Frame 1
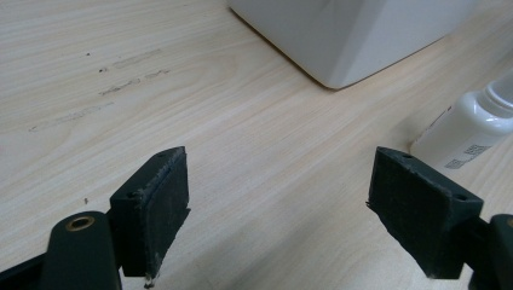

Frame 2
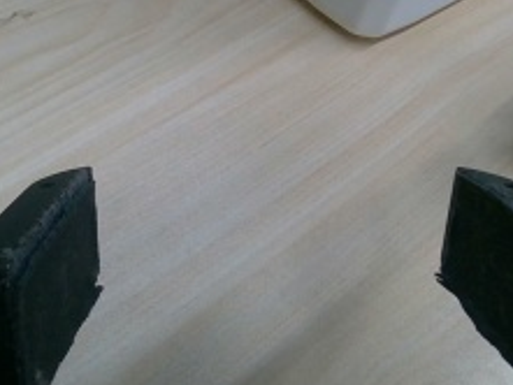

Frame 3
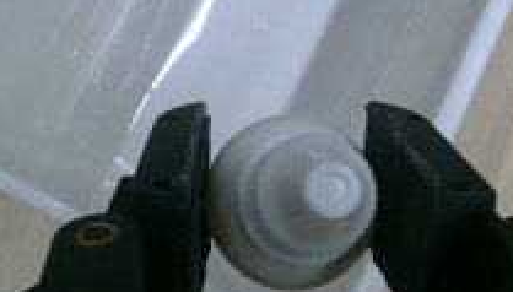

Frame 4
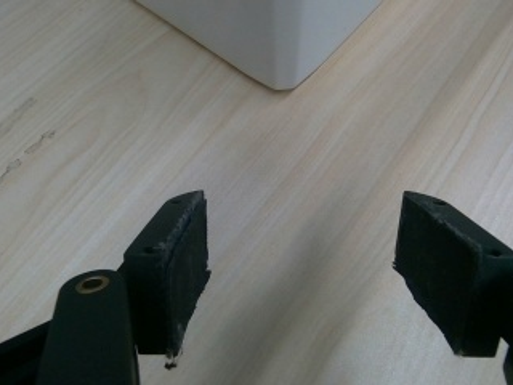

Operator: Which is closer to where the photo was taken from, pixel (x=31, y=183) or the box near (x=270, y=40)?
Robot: the box near (x=270, y=40)
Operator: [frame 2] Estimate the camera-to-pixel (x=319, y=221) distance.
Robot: 0.157 m
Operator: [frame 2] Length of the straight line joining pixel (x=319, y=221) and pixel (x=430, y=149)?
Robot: 0.052 m
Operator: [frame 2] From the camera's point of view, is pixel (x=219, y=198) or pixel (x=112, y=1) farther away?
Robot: pixel (x=112, y=1)
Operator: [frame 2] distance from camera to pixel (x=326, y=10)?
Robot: 0.195 m
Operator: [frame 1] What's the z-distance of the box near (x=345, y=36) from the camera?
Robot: 0.171 m
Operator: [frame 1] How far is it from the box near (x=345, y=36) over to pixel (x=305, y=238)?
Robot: 0.129 m
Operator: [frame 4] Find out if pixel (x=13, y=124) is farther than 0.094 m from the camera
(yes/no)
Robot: yes
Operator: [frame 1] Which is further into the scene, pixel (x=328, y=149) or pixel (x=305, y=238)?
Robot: pixel (x=328, y=149)
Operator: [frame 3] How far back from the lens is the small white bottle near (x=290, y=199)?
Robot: 0.079 m
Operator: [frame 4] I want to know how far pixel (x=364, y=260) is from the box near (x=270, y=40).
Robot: 0.109 m
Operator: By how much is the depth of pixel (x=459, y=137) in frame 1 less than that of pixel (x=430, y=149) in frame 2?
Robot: 0.030 m
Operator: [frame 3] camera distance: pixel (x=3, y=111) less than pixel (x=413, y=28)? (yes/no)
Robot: yes
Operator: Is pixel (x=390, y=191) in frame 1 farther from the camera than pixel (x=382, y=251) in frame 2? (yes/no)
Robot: no
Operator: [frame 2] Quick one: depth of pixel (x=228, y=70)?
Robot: 0.183 m
